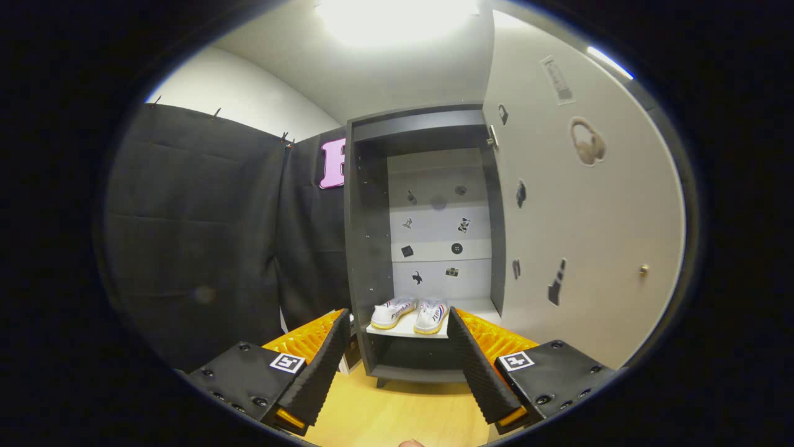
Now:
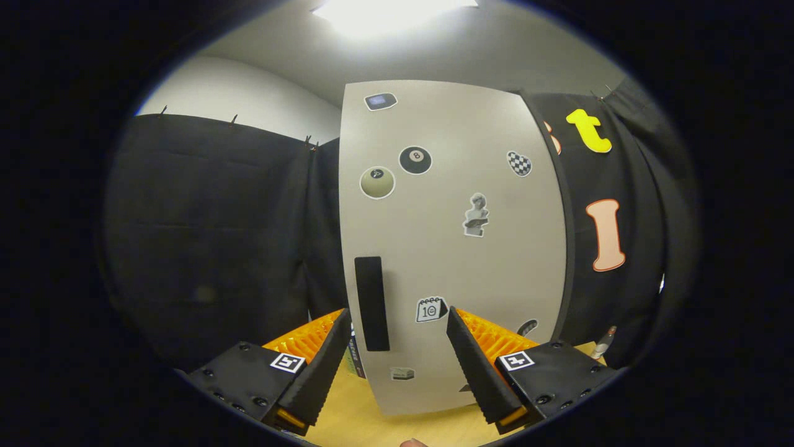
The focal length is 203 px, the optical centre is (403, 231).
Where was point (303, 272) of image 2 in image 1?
[274, 268]
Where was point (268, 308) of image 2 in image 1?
[242, 304]
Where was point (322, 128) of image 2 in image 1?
[300, 126]
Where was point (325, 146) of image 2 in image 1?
[301, 143]
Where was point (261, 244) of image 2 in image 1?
[235, 239]
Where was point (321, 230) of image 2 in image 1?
[292, 226]
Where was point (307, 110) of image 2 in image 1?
[287, 106]
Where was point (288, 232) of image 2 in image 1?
[261, 227]
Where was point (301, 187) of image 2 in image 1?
[275, 183]
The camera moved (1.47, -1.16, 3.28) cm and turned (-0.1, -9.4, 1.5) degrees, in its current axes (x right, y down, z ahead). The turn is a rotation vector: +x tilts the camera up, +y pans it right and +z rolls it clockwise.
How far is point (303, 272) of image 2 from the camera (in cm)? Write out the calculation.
In image 1: (274, 268)
Lens distortion: too large to triangulate
Estimated depth ≈ 95.3 cm
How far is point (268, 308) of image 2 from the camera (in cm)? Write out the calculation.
In image 1: (242, 304)
Lens distortion: too large to triangulate
Estimated depth ≈ 72.7 cm
